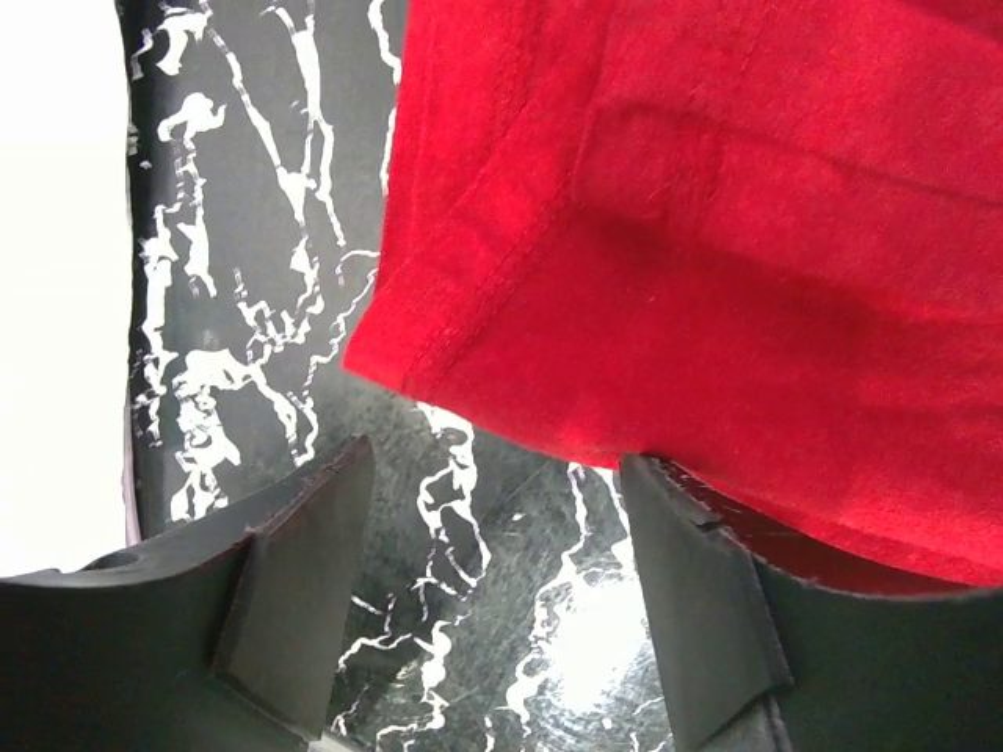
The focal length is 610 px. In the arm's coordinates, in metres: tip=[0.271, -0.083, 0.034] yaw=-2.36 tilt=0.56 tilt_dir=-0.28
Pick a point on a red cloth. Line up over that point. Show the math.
Red cloth: pixel (695, 231)
Spot straight below the gripper: (505, 445)
Gap right in the picture ~ 0.039 m
Gap up in the picture ~ 0.057 m
Picture right, in the arm's axes = (cos(yaw), sin(yaw)) = (cos(-2.36), sin(-2.36)) = (-0.710, -0.704)
Picture up, in the arm's axes = (-sin(yaw), cos(yaw)) = (0.704, -0.710)
Move = gap right * picture right + gap up * picture up = 0.039 * (-0.710, -0.704) + 0.057 * (0.704, -0.710) = (0.012, -0.068) m
Target = tip + move = (0.271, -0.083) + (0.012, -0.068) = (0.283, -0.151) m
Length of the move = sqrt(0.012**2 + (-0.068)**2) = 0.069 m
Lined up before moving (within 0.02 m)? 0.069 >= 0.02, so no
